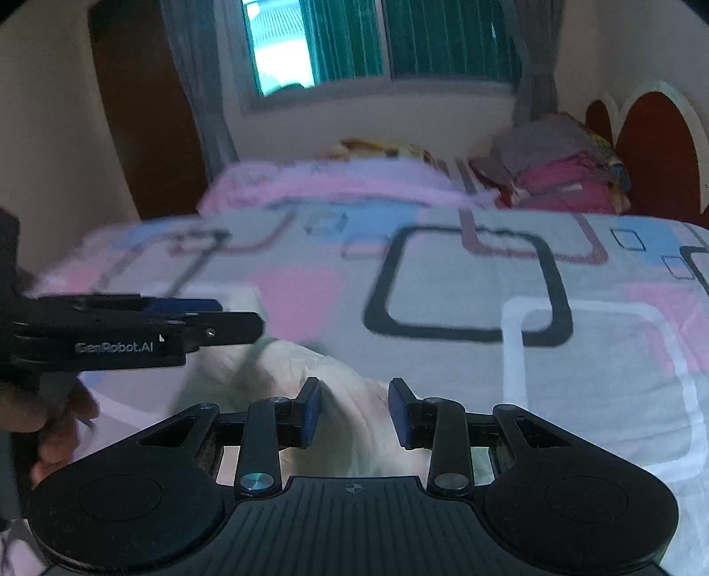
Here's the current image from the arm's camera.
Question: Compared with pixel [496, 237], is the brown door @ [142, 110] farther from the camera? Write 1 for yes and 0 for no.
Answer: 1

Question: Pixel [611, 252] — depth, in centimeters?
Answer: Approximately 44.0 cm.

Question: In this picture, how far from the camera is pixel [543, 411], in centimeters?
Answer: Approximately 27.3 cm.

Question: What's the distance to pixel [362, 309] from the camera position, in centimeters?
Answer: Approximately 42.1 cm.

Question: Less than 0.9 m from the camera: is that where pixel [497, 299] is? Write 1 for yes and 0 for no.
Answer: 1

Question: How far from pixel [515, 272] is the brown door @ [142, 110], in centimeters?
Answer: Approximately 264.8 cm.

